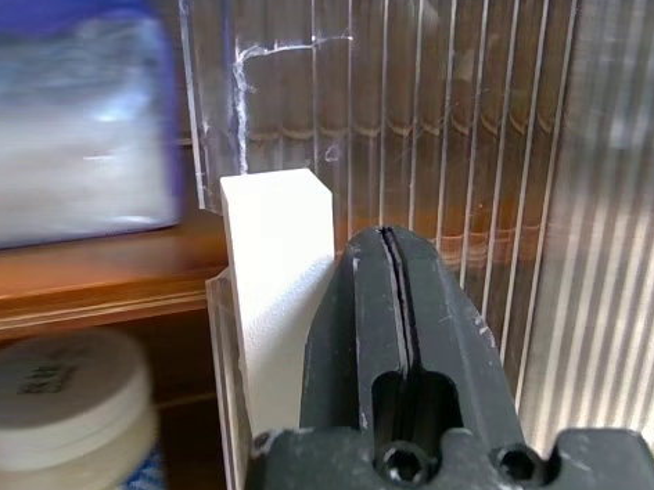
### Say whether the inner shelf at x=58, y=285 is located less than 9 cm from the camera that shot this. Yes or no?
no

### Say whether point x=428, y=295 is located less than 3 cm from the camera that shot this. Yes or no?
no

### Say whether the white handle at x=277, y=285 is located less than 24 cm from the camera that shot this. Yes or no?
yes

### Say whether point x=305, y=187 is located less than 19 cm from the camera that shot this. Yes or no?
yes

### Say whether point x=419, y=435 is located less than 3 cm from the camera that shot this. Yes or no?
no

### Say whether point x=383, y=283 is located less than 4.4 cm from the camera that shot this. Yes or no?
no

